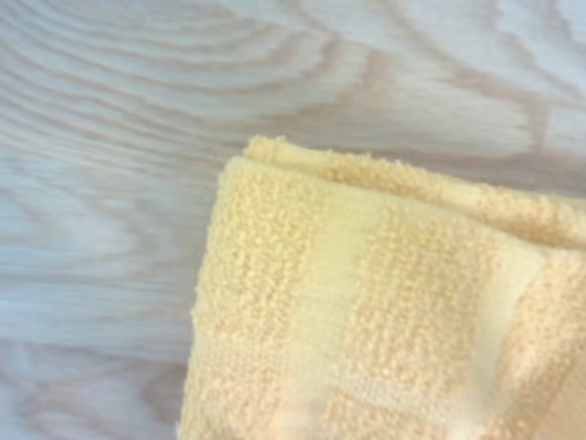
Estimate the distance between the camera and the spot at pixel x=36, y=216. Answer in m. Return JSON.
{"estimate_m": 0.159}
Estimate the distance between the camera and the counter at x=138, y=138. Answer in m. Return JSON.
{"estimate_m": 0.162}
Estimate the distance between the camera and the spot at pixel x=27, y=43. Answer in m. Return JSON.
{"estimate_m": 0.157}
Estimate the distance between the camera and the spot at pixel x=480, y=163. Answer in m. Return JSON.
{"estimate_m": 0.179}
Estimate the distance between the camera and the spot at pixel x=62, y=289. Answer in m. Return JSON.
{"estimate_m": 0.161}
